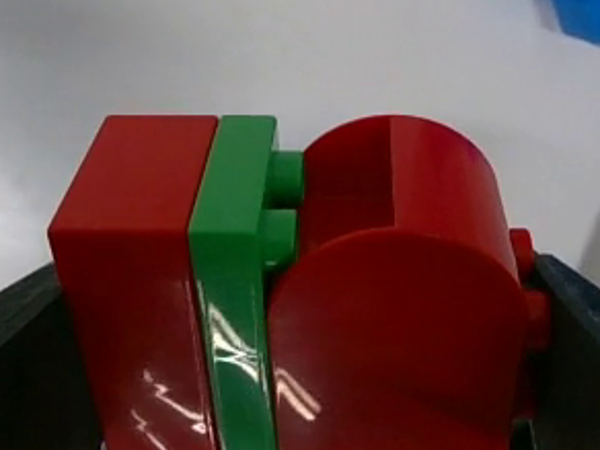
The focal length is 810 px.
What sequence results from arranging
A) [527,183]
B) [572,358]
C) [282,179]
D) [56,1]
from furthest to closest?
[527,183], [56,1], [282,179], [572,358]

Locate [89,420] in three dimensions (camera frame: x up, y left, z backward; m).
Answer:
(-0.031, 0.033, -0.132)

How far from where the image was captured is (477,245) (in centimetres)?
11.3

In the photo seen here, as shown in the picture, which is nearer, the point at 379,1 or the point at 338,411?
the point at 338,411

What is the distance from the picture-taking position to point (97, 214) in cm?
11.6

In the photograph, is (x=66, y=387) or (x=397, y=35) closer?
(x=66, y=387)

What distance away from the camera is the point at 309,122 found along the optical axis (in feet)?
1.542

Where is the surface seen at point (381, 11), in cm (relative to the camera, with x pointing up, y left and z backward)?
(12.6, -4.8, -46.6)

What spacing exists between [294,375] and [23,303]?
4.2 cm

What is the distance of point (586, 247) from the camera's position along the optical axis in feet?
2.462

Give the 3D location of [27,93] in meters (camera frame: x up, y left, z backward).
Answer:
(0.058, 0.120, -0.361)

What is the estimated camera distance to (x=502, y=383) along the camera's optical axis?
0.126m

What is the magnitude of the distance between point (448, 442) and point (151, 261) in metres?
0.058

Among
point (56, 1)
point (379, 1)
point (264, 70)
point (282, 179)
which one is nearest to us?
point (282, 179)

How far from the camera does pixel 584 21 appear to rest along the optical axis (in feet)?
1.683

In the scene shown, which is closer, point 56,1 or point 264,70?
point 56,1

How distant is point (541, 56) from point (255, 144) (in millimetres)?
501

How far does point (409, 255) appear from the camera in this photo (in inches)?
4.44

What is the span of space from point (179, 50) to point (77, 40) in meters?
0.053

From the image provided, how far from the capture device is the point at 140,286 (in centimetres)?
11.9

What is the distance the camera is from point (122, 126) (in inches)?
5.30

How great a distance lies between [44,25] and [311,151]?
256 millimetres
